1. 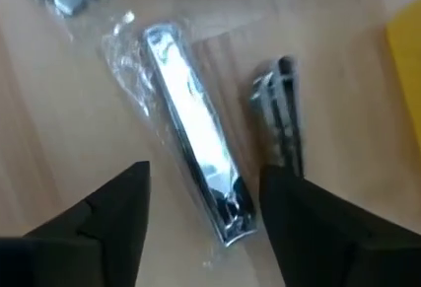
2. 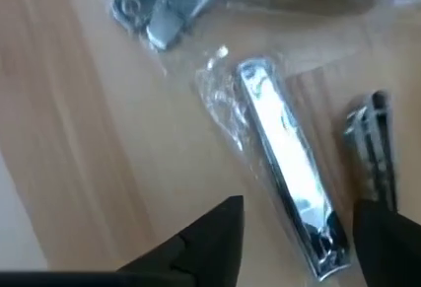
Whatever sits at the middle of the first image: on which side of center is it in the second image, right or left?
right
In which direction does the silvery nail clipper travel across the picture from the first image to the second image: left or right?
right
